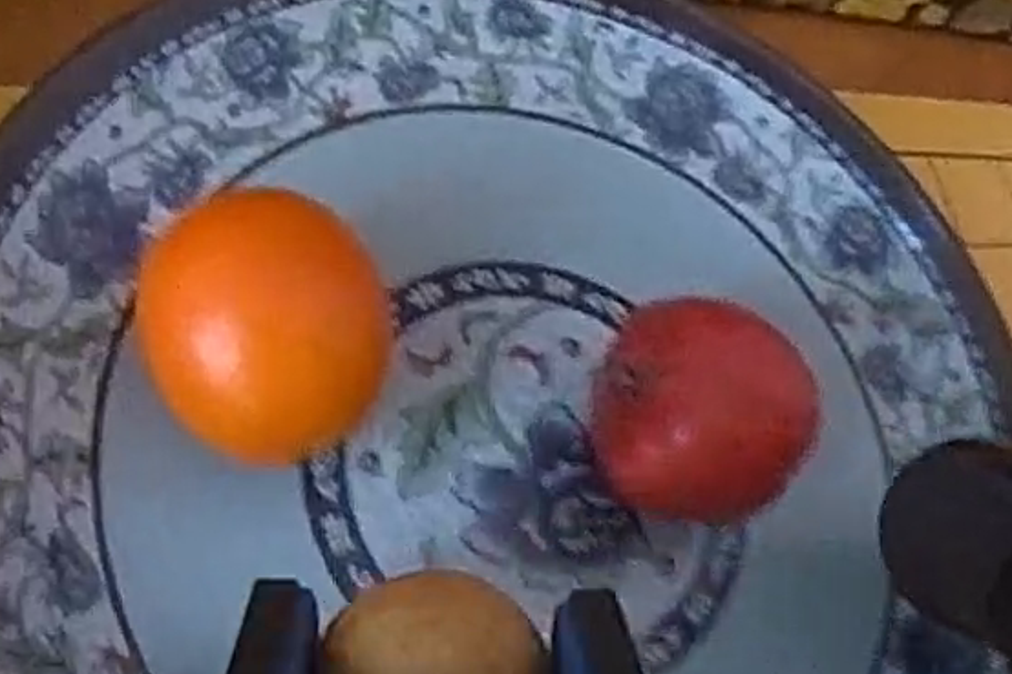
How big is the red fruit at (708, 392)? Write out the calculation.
Actual span: about 3.0 cm
Edges: (684, 518), (727, 302)
Apparent span = sqrt((727 - 684)^2 + (518 - 302)^2) = 220 px
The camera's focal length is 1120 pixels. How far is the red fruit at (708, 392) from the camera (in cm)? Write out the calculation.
Depth = focal length * actual span / apparent span = 1120 * 3.0 / 220 = 15.3 cm
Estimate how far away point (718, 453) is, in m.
0.14
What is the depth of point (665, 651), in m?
0.15
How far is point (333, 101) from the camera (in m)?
0.17
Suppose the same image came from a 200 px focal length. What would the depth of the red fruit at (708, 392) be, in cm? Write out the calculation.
Depth = focal length * actual span / apparent span = 200 * 3.0 / 220 = 2.7 cm
